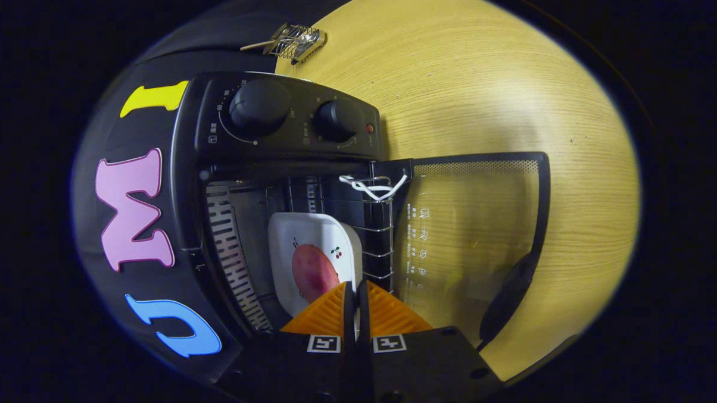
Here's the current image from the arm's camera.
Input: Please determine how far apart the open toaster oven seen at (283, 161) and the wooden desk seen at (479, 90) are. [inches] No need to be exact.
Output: Approximately 7 inches
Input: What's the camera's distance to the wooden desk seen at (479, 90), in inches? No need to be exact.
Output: Approximately 5 inches
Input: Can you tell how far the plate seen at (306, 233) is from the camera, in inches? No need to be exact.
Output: Approximately 8 inches
